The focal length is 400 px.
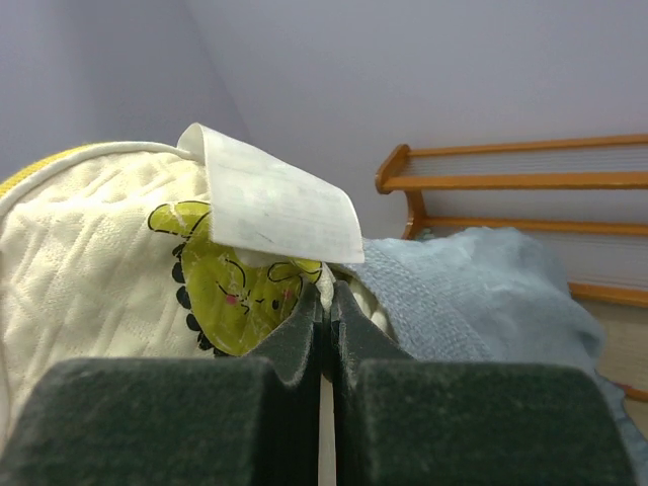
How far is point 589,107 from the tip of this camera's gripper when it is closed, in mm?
487

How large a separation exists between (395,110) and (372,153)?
96 millimetres

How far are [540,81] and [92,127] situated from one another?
24.65 inches

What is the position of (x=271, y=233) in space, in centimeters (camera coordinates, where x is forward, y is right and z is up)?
(12.2, -1.8, 0.5)

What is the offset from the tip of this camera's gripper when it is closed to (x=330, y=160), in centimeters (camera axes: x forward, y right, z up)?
(60.6, 0.1, 18.3)

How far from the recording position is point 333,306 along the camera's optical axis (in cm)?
11.8

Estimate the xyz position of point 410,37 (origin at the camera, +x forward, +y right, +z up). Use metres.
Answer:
(0.532, 0.108, 0.284)

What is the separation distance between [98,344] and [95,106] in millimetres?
595

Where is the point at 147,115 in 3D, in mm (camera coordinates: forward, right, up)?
(655, -304, 220)

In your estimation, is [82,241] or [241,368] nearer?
[241,368]

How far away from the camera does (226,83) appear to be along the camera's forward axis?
765mm

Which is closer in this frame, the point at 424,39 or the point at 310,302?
the point at 310,302

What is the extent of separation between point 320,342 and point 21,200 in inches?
4.67

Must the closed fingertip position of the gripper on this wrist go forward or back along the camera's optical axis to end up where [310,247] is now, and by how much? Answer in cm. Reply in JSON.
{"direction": "back", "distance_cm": 2.3}

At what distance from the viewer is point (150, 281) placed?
0.134 metres

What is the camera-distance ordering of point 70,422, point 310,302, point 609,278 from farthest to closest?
1. point 609,278
2. point 310,302
3. point 70,422

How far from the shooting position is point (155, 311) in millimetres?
133

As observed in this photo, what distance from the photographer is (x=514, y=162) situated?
551 mm

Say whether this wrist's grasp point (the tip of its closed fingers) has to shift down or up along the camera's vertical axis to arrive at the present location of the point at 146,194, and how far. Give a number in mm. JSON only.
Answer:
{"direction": "up", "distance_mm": 35}

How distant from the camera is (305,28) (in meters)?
0.604

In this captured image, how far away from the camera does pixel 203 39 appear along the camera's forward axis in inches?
28.37

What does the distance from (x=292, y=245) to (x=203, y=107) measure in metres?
0.699

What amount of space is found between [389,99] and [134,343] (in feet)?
1.851

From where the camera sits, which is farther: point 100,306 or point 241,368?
point 100,306

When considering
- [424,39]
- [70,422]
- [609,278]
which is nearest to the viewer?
[70,422]

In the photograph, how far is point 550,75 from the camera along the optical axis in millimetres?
474

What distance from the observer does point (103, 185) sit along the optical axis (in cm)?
13.9
